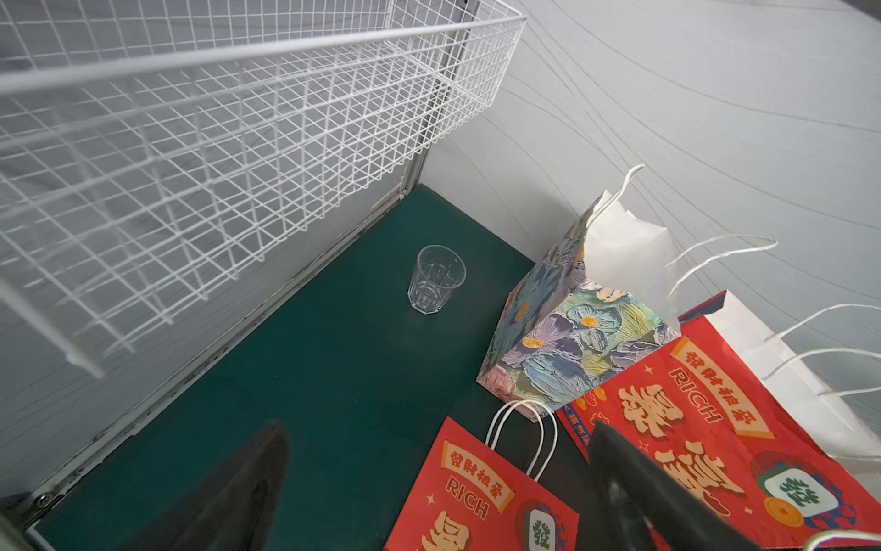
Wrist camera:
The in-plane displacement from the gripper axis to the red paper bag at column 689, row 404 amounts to 11in to the right and 8in down.
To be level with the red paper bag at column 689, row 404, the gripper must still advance 7in.
